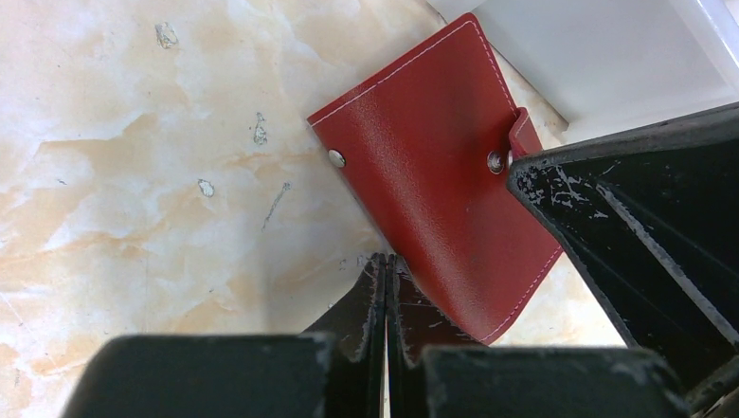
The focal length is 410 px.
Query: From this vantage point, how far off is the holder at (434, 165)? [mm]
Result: It's 144 mm away.
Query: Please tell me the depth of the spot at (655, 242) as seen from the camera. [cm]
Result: 9.0 cm from the camera.
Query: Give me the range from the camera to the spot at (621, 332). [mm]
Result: Close to 100 mm.
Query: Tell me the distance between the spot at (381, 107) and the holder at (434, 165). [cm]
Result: I get 2.7 cm.
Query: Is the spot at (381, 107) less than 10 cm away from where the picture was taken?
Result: Nope.
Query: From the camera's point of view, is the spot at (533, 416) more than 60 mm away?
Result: Nope.
